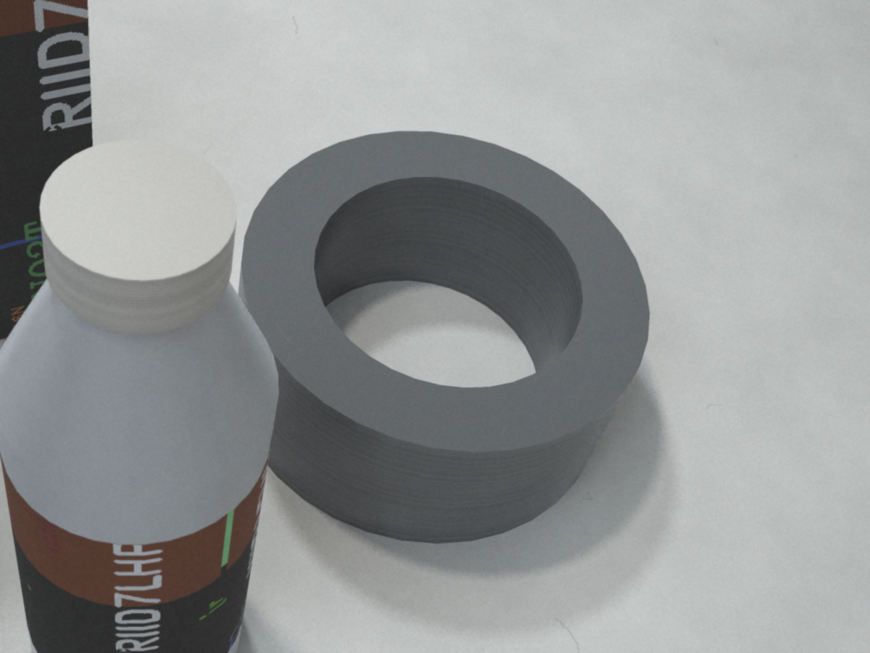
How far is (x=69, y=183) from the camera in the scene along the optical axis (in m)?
0.19

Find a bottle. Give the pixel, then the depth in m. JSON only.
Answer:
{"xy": [135, 411], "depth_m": 0.202}

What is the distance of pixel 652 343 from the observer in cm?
40.2

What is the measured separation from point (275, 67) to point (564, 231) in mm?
150

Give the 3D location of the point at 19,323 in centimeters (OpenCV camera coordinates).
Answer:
(-7.4, -0.1, 21.6)

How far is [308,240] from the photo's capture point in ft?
1.10

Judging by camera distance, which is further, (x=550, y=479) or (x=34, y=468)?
(x=550, y=479)

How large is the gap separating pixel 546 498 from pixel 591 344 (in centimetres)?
4.7

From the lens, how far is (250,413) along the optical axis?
0.22 metres

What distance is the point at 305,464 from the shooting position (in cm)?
32.8

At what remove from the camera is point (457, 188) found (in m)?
0.36

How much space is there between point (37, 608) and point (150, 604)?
3.3 centimetres

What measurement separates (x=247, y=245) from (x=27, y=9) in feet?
0.28

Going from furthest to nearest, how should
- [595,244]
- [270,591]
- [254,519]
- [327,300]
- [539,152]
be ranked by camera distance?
[539,152] > [327,300] > [595,244] > [270,591] > [254,519]

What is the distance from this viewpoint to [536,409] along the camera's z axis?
12.41 inches

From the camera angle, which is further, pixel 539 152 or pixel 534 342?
pixel 539 152

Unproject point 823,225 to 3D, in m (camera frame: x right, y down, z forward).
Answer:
(0.145, -0.038, 0.454)

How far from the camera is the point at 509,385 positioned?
318 millimetres
